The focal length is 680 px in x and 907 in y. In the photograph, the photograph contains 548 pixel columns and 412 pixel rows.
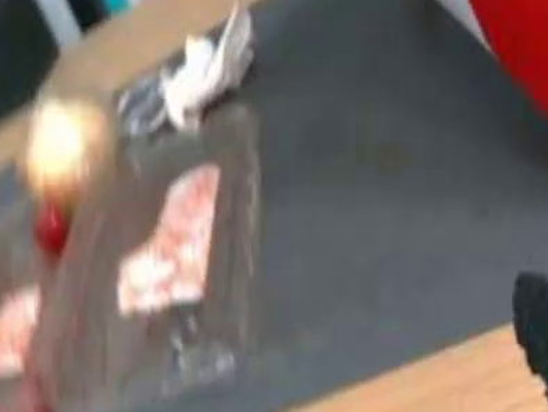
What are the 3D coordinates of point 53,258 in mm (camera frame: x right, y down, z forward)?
(-158, 27, 468)

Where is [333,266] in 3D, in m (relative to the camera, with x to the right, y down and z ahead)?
(0.027, 0.022, 0.337)

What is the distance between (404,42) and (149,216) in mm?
180

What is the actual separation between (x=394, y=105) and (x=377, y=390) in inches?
6.41

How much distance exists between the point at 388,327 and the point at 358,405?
3.2 cm

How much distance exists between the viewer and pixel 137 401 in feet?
1.097

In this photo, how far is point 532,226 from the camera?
29.8 cm

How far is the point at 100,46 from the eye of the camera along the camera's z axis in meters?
0.811

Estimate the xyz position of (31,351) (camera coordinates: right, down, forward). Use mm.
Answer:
(-144, 64, 382)

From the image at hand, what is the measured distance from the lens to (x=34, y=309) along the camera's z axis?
0.417 metres

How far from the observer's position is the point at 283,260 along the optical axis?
359 millimetres

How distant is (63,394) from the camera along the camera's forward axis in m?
0.352

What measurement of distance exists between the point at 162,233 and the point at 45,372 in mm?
93

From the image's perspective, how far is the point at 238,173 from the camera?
1.427 feet

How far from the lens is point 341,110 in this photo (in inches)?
16.84

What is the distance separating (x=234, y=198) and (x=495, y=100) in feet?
0.490

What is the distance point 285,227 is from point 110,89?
370 millimetres

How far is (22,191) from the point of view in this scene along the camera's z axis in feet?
1.984
